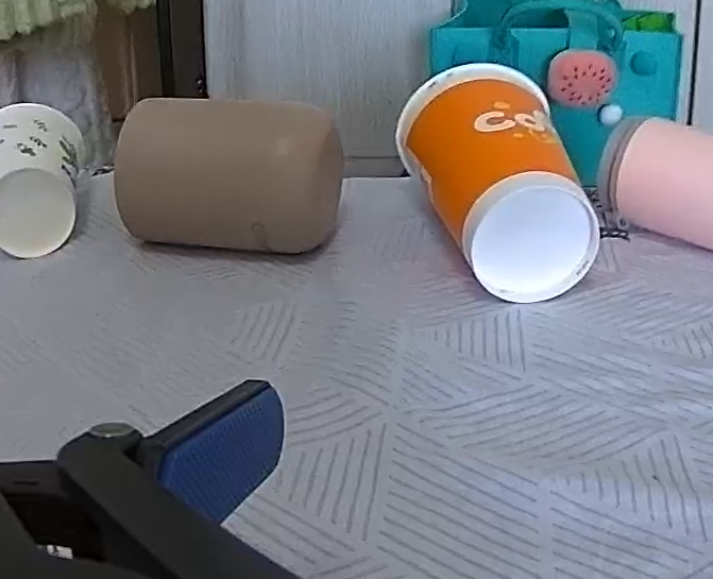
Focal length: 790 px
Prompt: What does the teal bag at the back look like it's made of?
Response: Felt or a similar fabric

Prompt: depth of the brown cup at (228,176) relative to the grey patterned cloth at (420,379), how much more
(in cm) Leave out the unit.
Response: 7.8

Prompt: From where this photo was taken, how far away is the spot at (489,309), in cm? Leave out the unit.
Response: 34.6

Prompt: Need to know if the orange paper cup at (497,179) is further from the camera than the teal felt bag at (563,67). Answer yes or no.
Response: No

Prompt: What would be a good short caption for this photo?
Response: Row of cups on a patterned tablecloth

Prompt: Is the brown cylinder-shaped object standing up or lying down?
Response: It is lying on its side.

